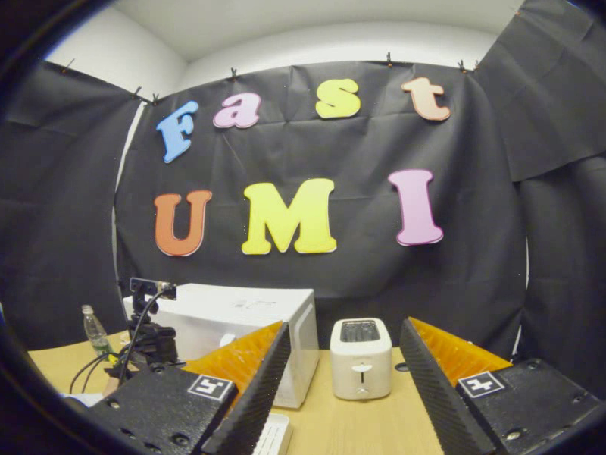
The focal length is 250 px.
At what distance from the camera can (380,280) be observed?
789 mm

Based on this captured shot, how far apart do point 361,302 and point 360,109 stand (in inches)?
34.55

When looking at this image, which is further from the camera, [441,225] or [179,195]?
[179,195]

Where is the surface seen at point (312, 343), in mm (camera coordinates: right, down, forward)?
(16, 336, 559)

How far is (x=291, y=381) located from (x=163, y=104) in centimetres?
165.0

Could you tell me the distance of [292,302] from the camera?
52.8cm

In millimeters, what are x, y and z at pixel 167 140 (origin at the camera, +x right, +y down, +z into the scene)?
(-733, -512, 1068)

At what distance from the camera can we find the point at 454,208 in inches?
29.60

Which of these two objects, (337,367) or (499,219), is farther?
(499,219)

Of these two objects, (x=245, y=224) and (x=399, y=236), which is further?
(x=245, y=224)

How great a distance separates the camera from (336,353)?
16.28 inches

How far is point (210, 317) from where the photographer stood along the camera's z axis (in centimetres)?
41.7

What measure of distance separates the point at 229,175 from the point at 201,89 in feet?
2.33

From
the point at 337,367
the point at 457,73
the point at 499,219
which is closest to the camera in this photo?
the point at 337,367

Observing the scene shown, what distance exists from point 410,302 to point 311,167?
0.68 meters

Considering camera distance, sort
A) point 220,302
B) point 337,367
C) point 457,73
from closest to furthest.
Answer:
point 337,367 < point 220,302 < point 457,73

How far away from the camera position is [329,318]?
2.685 feet

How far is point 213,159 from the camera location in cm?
98.8

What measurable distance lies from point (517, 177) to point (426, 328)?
3.068ft

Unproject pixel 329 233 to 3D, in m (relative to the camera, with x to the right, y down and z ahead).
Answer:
(0.093, 0.023, 0.861)

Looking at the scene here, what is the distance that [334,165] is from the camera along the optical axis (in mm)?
902

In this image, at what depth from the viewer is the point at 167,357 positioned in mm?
276

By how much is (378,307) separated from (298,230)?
429 millimetres
